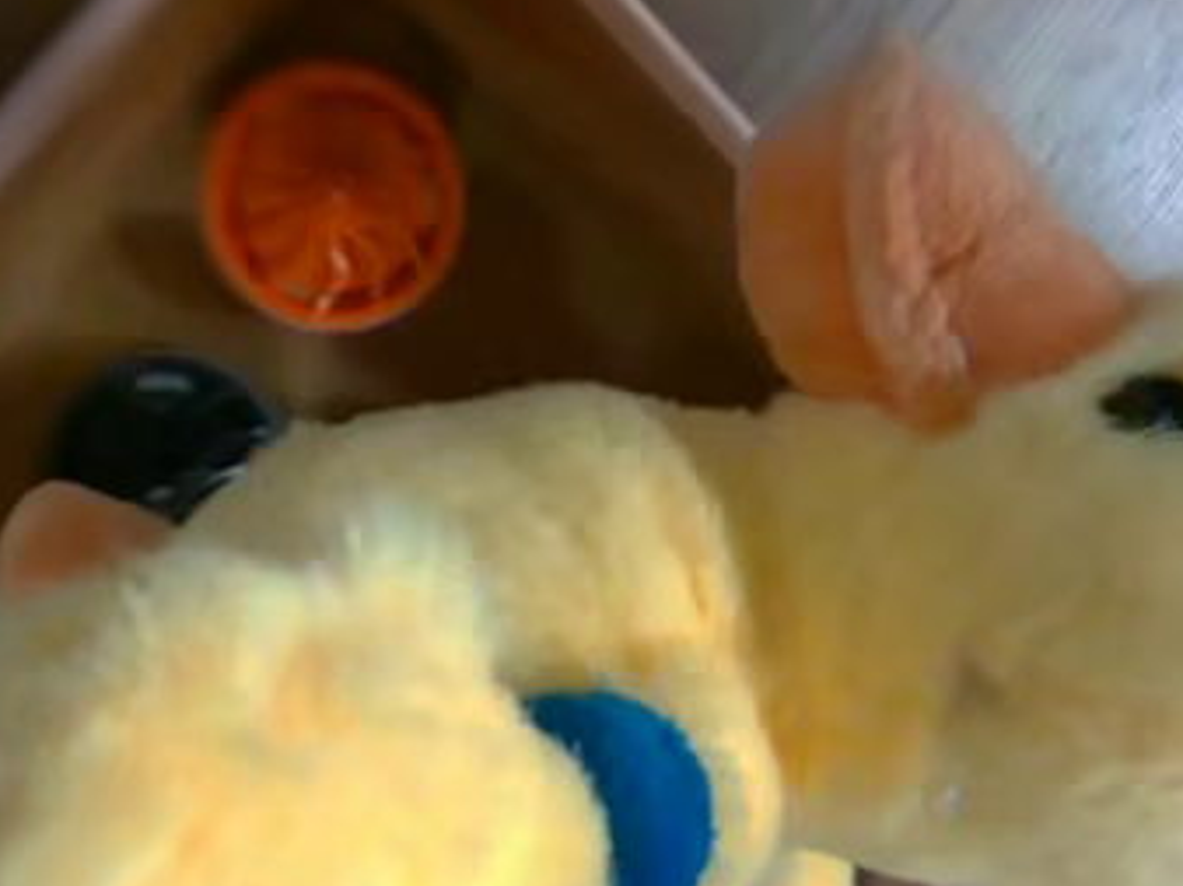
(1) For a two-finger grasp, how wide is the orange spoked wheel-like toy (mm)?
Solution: 51 millimeters
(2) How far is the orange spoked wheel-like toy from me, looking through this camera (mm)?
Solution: 224 millimeters
